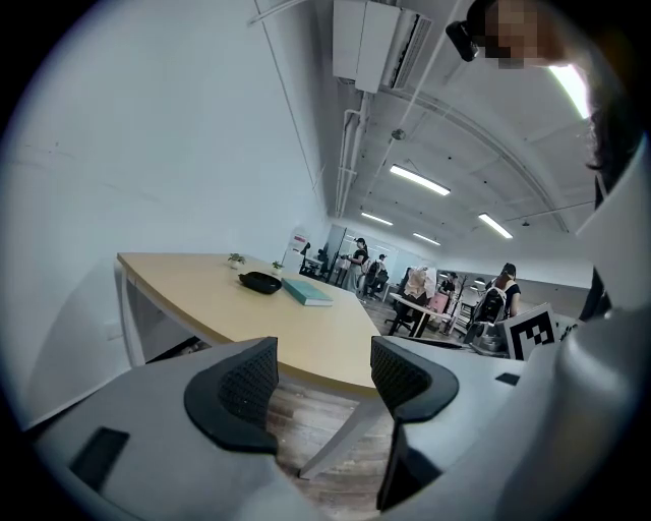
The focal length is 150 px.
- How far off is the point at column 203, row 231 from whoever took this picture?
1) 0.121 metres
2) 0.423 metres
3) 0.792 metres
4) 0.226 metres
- 3
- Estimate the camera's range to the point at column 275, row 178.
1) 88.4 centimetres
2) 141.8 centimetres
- 2
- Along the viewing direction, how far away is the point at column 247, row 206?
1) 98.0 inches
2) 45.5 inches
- 2
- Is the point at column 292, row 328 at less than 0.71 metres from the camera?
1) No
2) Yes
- 2
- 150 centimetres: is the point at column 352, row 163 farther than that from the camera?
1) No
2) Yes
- 2
